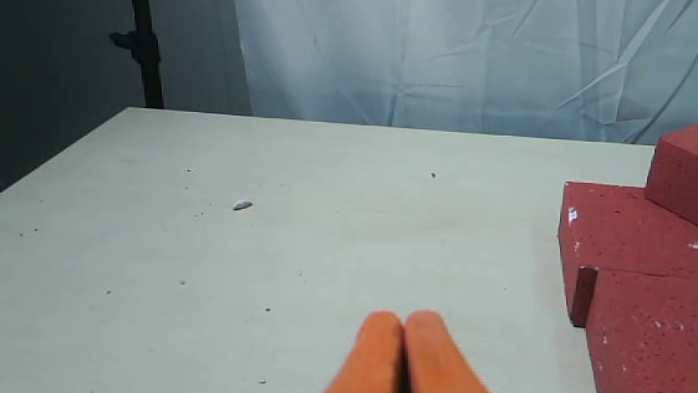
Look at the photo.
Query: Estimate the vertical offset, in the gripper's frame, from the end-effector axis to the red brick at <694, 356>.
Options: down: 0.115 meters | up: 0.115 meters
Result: down: 0.115 meters
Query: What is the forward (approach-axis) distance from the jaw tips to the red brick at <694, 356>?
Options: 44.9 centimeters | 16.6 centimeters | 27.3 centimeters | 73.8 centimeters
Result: 16.6 centimeters
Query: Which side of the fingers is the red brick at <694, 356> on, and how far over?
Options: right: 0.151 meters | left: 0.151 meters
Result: right: 0.151 meters
